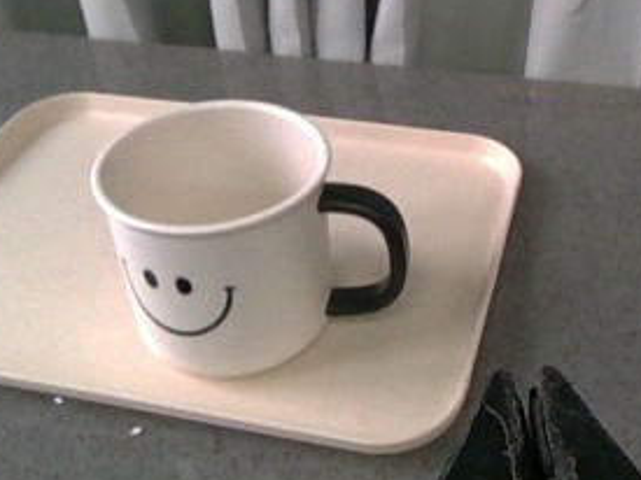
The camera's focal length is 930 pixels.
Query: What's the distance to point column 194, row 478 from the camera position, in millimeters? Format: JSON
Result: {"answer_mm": 369}
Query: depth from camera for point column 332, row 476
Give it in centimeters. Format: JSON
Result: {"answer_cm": 36.3}
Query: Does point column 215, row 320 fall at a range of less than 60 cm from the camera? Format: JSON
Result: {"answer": true}
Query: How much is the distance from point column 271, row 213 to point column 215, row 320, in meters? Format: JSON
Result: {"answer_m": 0.055}
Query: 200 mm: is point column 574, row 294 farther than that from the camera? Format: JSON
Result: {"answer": true}
